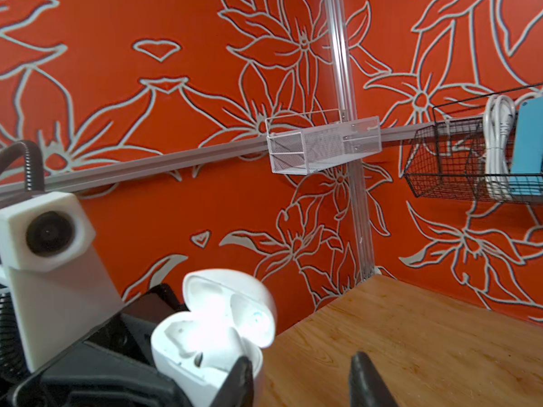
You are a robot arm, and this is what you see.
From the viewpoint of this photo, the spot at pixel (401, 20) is 684 mm away.
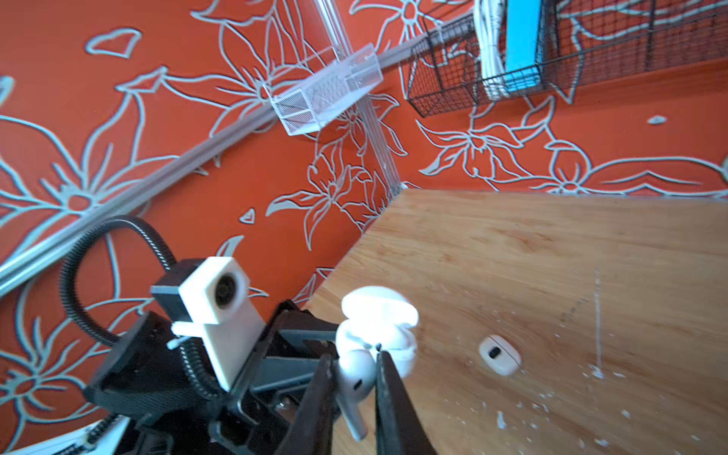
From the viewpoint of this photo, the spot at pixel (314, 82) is 538 mm away.
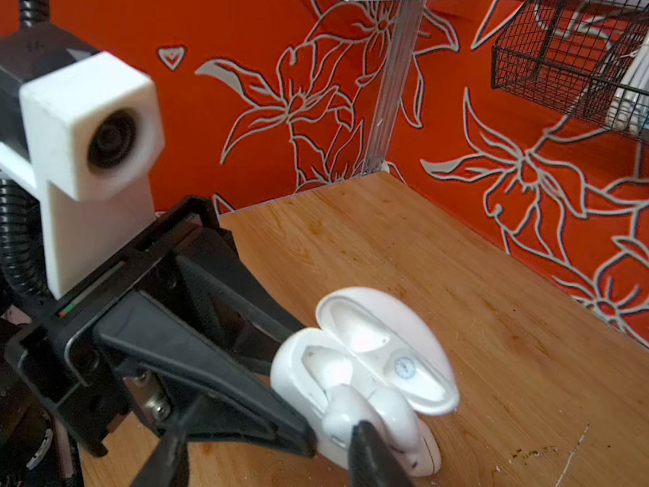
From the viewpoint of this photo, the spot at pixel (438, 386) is 123 mm away.
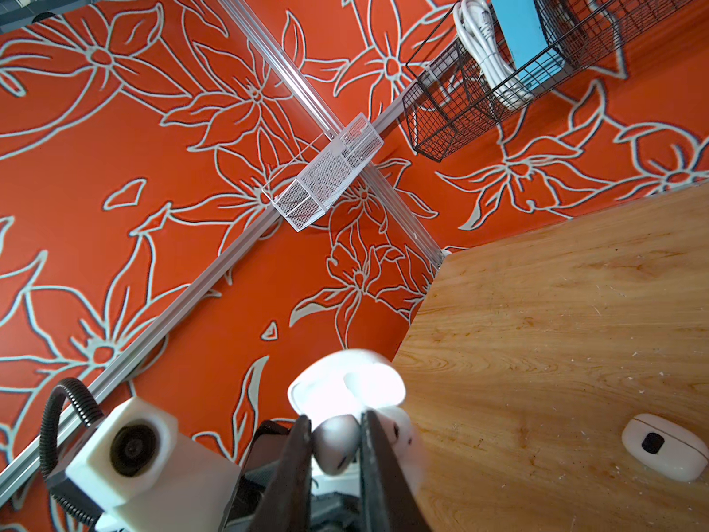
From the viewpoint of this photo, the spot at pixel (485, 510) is 380 mm away.
